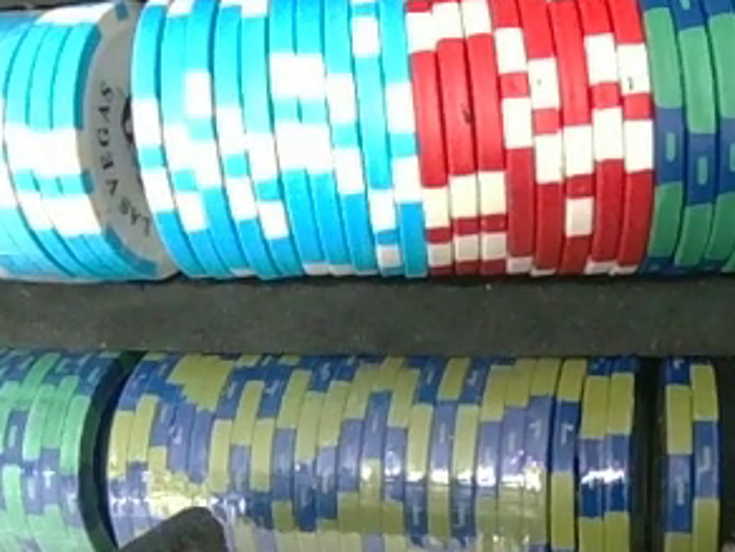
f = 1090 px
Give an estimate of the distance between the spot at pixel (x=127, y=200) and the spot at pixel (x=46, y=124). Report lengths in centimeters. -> 1.4 centimeters.
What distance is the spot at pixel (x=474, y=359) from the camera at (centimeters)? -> 15.4 centimeters.
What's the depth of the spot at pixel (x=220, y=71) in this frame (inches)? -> 5.6 inches.
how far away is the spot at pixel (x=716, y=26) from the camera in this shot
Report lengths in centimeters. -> 12.3 centimeters.
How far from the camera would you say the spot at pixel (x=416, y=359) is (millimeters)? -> 157 millimeters.
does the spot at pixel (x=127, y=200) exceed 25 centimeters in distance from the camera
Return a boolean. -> False
